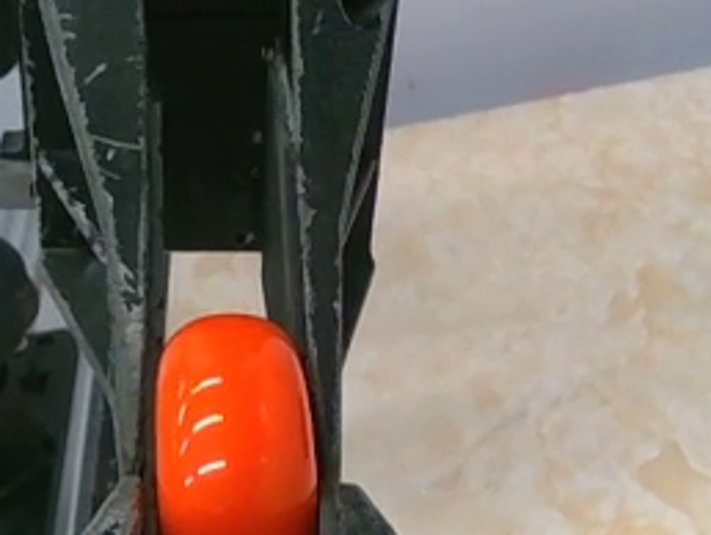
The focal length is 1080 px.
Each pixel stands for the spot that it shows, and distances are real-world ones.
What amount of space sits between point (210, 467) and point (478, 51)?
2.248 ft

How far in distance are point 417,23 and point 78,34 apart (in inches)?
24.34

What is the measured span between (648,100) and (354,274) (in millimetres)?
554

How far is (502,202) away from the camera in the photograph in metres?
0.665

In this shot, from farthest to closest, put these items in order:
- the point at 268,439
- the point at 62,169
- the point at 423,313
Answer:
the point at 423,313 > the point at 62,169 > the point at 268,439

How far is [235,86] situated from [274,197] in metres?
0.031

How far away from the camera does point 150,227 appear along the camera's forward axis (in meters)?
0.166

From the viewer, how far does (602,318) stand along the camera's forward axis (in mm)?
574

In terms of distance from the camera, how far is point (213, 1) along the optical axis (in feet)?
0.641

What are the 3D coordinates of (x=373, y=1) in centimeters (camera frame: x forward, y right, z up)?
(17.8, 0.3, 4.2)

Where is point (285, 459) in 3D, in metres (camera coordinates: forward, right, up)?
(0.130, -0.009, -0.023)

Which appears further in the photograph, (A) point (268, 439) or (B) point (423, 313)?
(B) point (423, 313)

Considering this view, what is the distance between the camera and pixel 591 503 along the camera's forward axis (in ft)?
1.594

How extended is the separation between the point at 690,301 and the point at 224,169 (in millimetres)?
415

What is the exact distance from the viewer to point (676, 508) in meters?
0.478

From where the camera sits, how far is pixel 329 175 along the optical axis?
17.1 cm

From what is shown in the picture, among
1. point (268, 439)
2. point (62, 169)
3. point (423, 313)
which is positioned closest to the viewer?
point (268, 439)

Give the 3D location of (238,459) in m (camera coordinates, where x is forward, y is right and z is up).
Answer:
(0.128, -0.014, -0.023)

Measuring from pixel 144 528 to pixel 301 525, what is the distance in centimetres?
1.9

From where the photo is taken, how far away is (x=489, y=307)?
596 mm

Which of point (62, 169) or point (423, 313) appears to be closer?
point (62, 169)

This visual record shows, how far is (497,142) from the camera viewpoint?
714mm
